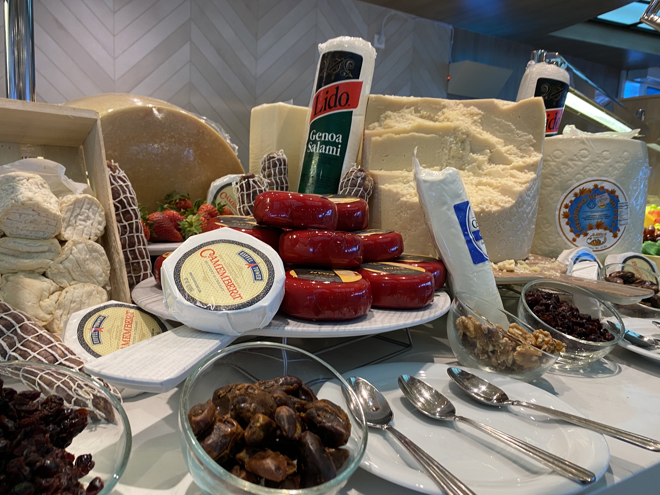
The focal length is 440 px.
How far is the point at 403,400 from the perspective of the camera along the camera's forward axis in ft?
2.09

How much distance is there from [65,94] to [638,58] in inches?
204

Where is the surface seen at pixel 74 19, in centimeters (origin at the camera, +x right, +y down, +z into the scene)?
(-135, -121, 232)

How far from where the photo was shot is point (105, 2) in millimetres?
2396

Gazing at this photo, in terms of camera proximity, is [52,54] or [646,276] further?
[52,54]

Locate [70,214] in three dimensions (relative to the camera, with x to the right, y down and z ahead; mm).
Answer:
(-459, -59, 780)

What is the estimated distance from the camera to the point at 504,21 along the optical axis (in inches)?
139

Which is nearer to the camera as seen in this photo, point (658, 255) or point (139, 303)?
point (139, 303)

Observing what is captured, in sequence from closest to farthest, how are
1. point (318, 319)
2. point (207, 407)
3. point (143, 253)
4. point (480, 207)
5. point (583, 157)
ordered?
point (207, 407), point (318, 319), point (143, 253), point (480, 207), point (583, 157)

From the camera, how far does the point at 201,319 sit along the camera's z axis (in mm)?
604

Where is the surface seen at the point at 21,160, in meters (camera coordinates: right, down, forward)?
(-0.57, -0.16, 0.82)

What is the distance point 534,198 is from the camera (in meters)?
1.19

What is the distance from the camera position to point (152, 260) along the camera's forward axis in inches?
43.4

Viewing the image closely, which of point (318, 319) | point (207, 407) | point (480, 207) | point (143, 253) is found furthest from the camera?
point (480, 207)

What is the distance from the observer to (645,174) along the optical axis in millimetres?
1371

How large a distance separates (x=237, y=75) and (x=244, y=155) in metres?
0.53

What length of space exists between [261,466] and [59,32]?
105 inches

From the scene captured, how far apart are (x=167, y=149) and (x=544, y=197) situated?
1109 mm

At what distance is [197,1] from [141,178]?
2.00 metres

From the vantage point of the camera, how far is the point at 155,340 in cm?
58

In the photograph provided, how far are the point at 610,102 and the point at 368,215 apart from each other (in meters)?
2.20

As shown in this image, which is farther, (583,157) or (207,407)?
(583,157)

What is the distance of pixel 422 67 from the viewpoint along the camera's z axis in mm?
3820
